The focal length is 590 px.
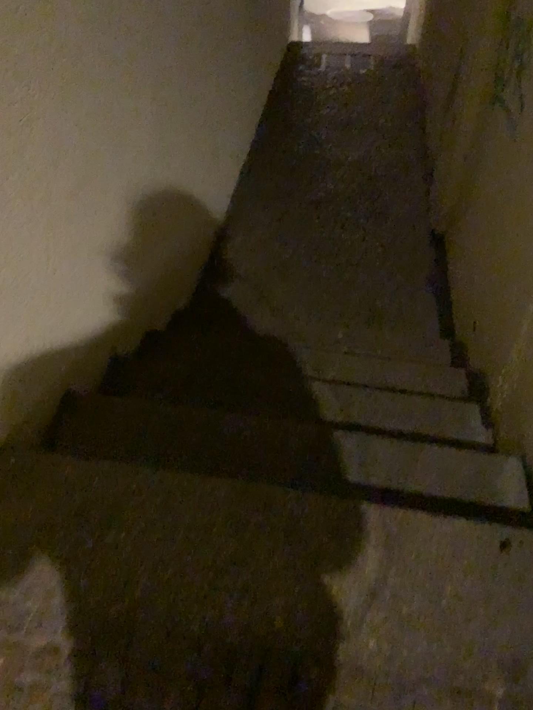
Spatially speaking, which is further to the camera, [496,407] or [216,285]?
[216,285]

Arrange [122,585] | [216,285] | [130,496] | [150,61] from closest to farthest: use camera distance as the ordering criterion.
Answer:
[122,585]
[130,496]
[150,61]
[216,285]

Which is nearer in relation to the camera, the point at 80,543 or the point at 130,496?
the point at 80,543

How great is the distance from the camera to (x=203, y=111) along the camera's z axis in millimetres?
3053

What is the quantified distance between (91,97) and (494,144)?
1.64 meters

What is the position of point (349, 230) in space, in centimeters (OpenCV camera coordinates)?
(52, -73, 364)

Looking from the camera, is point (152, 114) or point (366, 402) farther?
point (152, 114)

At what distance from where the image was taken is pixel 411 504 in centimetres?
135

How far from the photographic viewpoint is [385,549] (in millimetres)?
1256

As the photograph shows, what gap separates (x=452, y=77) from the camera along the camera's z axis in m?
3.26

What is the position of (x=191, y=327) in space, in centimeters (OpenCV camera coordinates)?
(-34, -9, 268)

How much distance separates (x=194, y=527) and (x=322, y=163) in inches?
138

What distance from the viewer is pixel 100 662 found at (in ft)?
3.60

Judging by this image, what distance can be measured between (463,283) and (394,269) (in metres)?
0.69

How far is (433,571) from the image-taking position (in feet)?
4.01

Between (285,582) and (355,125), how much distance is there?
4333 millimetres

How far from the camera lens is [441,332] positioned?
294 cm

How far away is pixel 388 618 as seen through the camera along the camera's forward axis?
3.79ft

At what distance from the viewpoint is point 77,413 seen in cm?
174

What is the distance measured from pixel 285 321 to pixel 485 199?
105cm

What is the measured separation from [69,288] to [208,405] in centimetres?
59

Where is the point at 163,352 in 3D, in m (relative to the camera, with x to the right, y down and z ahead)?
(-0.39, 0.02, 2.27)

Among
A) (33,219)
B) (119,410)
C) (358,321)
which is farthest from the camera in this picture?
(358,321)
